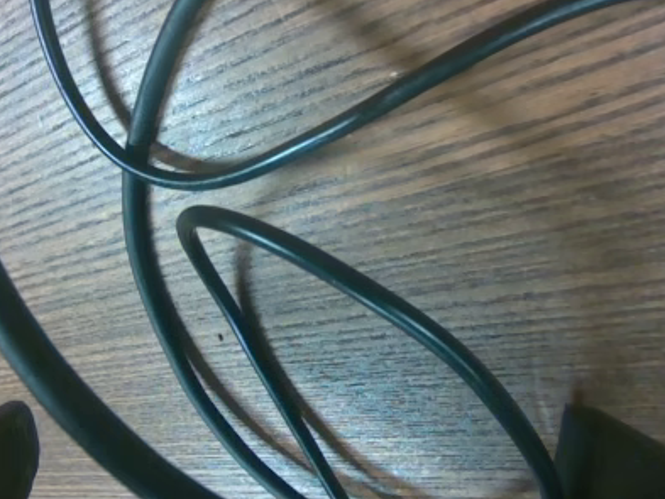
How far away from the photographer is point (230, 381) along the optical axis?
0.419 ft

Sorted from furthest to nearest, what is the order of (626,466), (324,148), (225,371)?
1. (225,371)
2. (324,148)
3. (626,466)

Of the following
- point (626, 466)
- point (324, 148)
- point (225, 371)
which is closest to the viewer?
point (626, 466)

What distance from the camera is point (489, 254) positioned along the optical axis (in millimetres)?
96

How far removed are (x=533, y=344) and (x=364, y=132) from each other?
4.8 cm

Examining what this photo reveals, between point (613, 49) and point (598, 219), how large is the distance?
26 millimetres

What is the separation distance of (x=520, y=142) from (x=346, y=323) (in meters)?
0.05

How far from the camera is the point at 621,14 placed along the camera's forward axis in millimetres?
78

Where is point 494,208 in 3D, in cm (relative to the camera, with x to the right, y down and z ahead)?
(2.7, -0.7, 9.3)

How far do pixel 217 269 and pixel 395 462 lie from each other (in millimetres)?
56

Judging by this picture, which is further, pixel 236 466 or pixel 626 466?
pixel 236 466

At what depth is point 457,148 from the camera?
9.2 centimetres

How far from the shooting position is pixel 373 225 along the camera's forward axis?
0.334ft

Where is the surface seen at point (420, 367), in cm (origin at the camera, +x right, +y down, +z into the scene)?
(1.7, 2.3, 10.9)

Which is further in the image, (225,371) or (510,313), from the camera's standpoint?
(225,371)

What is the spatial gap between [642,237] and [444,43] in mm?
43

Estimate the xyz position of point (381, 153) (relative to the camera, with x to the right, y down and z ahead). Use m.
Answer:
(0.008, -0.017, 0.097)

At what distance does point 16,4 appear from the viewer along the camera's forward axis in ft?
0.37

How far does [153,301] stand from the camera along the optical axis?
4.95 inches

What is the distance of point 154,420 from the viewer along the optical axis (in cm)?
14.2

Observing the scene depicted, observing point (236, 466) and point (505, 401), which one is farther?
point (236, 466)

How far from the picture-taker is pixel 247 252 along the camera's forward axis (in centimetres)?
11.4

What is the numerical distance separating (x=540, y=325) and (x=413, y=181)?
0.03 m
